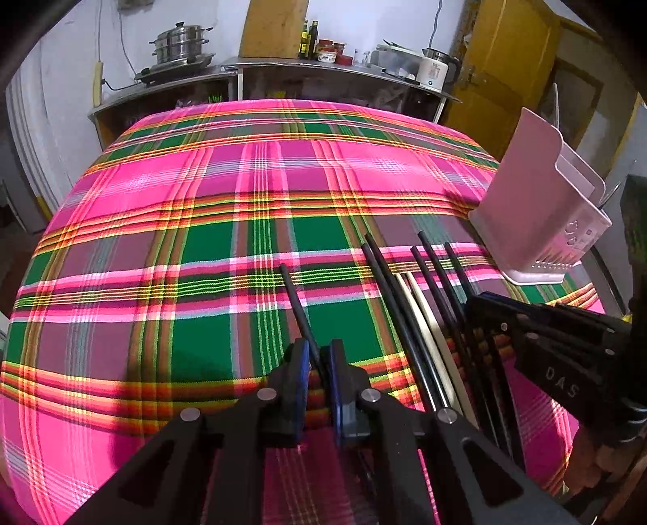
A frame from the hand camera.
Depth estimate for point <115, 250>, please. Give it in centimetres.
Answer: Close to 14cm.
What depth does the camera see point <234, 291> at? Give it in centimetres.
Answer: Estimated at 14cm.
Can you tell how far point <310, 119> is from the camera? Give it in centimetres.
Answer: 31cm from the camera.
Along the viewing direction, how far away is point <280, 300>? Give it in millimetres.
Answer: Approximately 142mm.
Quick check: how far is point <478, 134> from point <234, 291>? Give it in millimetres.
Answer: Approximately 1810mm.
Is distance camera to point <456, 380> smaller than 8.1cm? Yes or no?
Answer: No
